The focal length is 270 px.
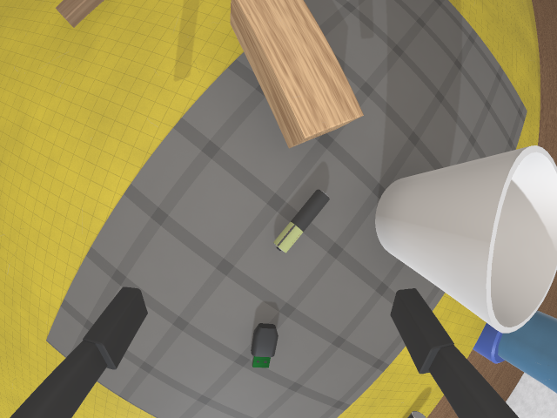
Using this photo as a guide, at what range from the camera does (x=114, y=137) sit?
149mm

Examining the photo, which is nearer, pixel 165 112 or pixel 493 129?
pixel 165 112

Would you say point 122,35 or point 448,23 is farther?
point 448,23

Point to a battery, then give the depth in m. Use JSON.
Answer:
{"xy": [301, 220], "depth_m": 0.164}

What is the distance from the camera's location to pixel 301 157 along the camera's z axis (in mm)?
171

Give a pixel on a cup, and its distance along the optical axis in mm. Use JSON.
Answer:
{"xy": [464, 226], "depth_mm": 91}

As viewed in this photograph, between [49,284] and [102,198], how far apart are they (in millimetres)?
85

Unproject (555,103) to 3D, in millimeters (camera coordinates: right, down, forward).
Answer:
(2335, -891, 1276)

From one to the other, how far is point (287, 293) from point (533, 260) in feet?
0.53

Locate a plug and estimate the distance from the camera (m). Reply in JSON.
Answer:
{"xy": [264, 345], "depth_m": 0.166}

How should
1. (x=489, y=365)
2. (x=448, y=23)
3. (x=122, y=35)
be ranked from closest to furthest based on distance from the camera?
(x=122, y=35), (x=448, y=23), (x=489, y=365)

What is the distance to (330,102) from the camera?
0.429 feet

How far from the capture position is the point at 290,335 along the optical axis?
7.09 inches

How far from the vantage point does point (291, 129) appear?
14.4 cm

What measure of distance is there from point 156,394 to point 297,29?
0.27 metres

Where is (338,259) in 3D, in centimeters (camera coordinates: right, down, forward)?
(4.1, 3.5, 18.1)

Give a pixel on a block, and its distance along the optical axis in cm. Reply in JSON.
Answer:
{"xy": [294, 67], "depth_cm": 12.6}

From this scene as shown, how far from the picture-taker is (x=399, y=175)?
18.5 centimetres

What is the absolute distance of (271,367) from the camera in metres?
0.18

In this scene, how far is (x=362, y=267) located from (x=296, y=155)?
0.303 feet

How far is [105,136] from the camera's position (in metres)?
0.15
